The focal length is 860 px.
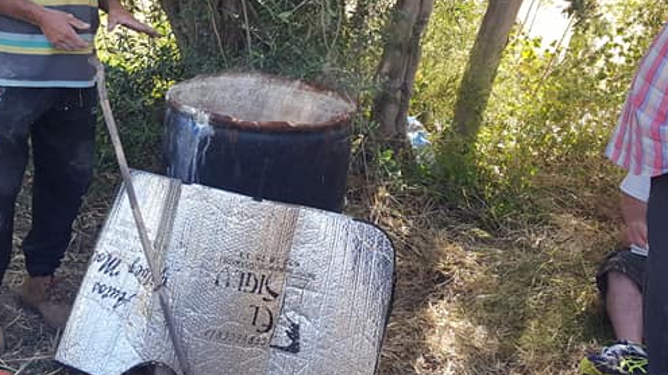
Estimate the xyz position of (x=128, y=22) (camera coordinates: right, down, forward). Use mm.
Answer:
(-763, -615, 3129)

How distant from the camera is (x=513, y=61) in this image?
20.8 ft

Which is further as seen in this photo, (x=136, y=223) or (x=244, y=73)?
(x=244, y=73)

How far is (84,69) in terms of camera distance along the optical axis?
310 centimetres

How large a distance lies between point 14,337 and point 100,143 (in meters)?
1.31

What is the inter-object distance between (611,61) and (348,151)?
3.18 m

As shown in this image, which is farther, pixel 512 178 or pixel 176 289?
pixel 512 178

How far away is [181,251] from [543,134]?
3186mm

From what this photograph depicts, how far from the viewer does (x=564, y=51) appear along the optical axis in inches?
238

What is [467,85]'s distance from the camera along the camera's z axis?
533 centimetres

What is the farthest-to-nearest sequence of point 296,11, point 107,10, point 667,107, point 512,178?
point 512,178 > point 296,11 > point 107,10 > point 667,107

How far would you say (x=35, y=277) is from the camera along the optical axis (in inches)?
140

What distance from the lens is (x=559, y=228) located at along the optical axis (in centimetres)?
500

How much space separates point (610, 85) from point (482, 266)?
1.84m

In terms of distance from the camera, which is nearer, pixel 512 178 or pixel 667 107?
pixel 667 107

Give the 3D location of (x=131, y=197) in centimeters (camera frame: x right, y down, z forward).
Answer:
(-68, 4, 285)

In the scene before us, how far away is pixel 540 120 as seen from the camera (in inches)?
219

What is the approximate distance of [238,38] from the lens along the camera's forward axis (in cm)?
413

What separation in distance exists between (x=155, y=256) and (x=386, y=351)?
4.06 ft

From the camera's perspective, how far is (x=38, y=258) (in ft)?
11.5

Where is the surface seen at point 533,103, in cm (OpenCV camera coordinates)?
(129, -56, 577)

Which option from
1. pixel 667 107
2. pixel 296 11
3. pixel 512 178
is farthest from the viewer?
pixel 512 178

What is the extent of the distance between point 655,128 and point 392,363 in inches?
58.5
